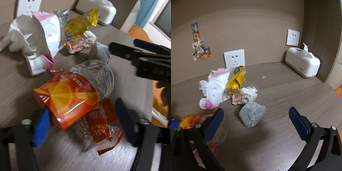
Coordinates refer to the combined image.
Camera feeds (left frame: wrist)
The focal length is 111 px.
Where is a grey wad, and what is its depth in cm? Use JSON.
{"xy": [100, 53], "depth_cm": 20.9}
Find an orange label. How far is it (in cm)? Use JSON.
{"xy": [73, 95], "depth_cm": 11.2}
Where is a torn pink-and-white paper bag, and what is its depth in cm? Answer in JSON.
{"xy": [40, 35], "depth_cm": 16.3}
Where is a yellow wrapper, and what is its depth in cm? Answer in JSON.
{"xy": [82, 23], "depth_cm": 18.7}
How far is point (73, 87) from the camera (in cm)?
11.8
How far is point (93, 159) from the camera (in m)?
0.116
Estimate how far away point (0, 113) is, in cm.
10.9
